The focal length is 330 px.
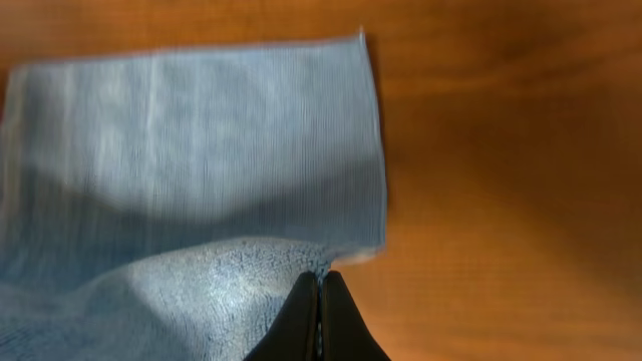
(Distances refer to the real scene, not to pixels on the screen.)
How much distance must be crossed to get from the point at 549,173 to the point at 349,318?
0.215m

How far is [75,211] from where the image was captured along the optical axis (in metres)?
0.248

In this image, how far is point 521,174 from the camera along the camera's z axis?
21.9 centimetres

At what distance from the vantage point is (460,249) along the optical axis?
0.710 feet

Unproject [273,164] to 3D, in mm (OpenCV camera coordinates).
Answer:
(-32, -10, 237)

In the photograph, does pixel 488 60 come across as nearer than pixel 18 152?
Yes

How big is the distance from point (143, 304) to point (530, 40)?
0.336 m

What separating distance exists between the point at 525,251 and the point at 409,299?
0.269 ft

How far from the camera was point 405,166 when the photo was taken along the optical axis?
22.7 centimetres

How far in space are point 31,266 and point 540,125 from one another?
385mm

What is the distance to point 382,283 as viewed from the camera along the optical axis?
21.9cm

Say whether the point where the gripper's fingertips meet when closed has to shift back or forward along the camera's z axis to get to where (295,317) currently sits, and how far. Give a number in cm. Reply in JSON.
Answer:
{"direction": "back", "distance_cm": 2.9}

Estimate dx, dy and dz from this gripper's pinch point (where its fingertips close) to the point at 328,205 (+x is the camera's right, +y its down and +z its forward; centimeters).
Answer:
(0.8, -1.6, 13.4)

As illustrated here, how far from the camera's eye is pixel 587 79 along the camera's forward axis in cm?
22.3

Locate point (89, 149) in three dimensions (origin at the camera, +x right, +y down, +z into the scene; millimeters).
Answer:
(-179, -23, 253)

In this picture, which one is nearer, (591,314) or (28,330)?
(591,314)

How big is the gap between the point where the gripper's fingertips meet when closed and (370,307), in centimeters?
13.7

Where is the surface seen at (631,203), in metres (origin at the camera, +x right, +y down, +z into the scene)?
(0.204, 0.016, 0.210)

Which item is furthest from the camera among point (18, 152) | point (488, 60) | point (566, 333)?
point (18, 152)

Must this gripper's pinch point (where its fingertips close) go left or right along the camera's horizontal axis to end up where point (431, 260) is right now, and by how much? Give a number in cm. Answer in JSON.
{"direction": "right", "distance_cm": 7.6}

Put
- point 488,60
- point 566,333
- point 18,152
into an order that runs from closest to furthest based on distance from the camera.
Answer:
1. point 566,333
2. point 488,60
3. point 18,152

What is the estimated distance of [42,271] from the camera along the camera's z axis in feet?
0.799

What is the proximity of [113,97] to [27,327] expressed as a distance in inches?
7.17

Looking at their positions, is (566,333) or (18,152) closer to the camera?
(566,333)

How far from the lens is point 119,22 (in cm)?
26.7

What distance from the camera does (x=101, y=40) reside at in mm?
266

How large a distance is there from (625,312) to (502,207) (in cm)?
9.5
